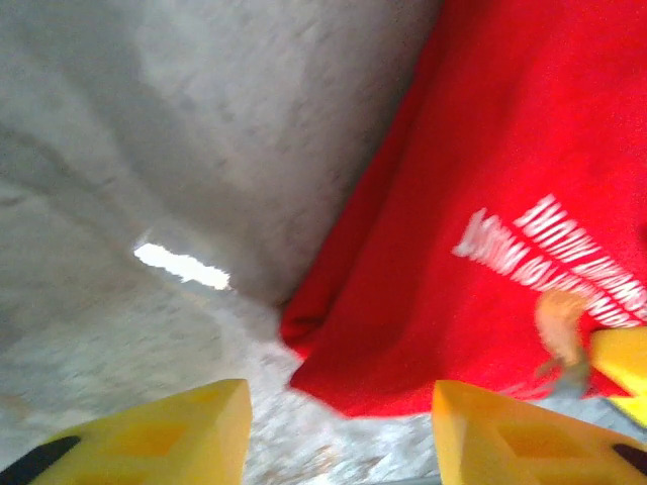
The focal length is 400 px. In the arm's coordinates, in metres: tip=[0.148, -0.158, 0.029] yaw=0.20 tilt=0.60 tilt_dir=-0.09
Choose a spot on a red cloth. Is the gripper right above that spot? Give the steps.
Red cloth: pixel (520, 125)
Going straight down, the gripper lands at: (321, 375)
Offset right in the image: about 0.047 m
Offset up in the image: about 0.055 m
Image right, in the arm's axes = (cos(yaw), sin(yaw)) = (cos(0.20), sin(0.20)) = (0.980, 0.199)
Image up, in the arm's axes = (-sin(yaw), cos(yaw)) = (-0.199, 0.980)
Move = offset right * image right + offset up * image up = 0.047 * (0.980, 0.199) + 0.055 * (-0.199, 0.980) = (0.035, 0.063) m
Goal = tip + move = (0.148, -0.158) + (0.035, 0.063) = (0.183, -0.095) m
Distance to move = sqrt(0.035^2 + 0.063^2) = 0.072 m
Lined up (within 0.02 m)? 0.072 >= 0.02, so no
